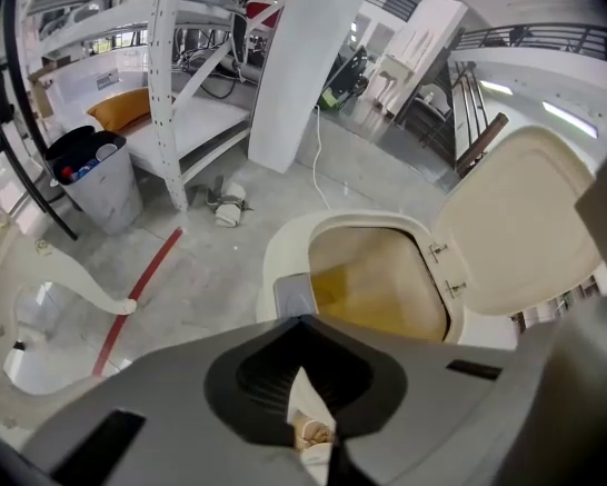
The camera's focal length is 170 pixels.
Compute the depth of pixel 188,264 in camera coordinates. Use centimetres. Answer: ~43 centimetres
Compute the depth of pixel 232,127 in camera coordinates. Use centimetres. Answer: ~64 centimetres
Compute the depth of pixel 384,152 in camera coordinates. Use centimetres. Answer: ~72 centimetres
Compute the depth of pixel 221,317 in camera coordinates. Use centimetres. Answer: ~40 centimetres
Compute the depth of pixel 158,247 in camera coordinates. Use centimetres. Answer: ~41 centimetres
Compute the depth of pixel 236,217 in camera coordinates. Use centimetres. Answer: ~53 centimetres
